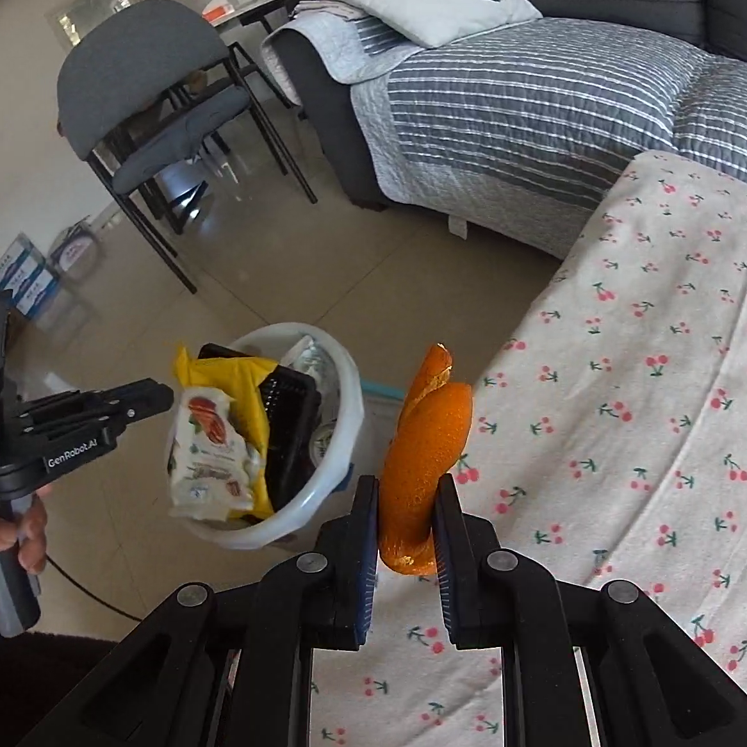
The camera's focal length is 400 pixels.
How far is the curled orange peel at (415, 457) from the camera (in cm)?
11.9
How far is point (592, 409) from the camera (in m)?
0.199
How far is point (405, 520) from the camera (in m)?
0.105
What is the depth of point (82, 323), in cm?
128.8
